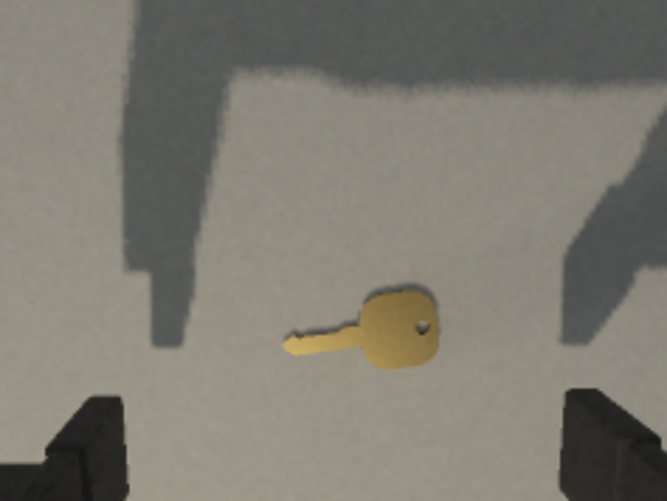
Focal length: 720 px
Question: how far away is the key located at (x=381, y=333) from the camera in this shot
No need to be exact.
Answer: Roughly 0.20 m.

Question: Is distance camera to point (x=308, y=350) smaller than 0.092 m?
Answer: No.

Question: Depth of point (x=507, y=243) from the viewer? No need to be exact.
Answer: Roughly 0.20 m.

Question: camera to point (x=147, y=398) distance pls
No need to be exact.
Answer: Roughly 0.20 m.

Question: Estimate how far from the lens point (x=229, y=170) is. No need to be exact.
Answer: Roughly 0.20 m.

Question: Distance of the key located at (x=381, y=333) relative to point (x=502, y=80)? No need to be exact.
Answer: Roughly 0.08 m.

